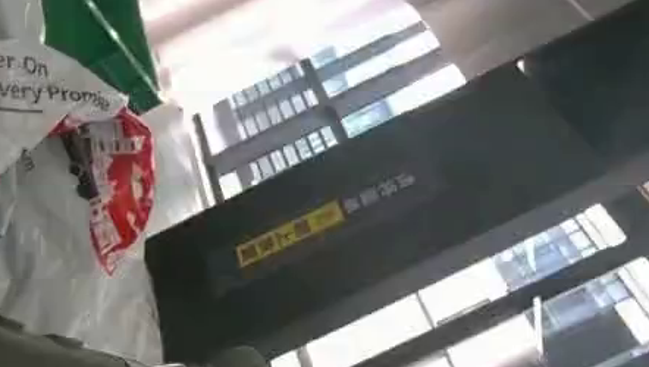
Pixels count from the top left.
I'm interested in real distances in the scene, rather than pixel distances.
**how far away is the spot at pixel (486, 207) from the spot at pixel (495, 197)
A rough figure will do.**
1 cm

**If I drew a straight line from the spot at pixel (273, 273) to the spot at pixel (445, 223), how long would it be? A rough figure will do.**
14 cm

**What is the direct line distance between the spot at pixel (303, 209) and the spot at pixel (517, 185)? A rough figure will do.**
17 cm

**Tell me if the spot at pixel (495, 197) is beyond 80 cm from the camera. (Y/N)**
N

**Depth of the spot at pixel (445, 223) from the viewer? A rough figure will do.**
48 cm

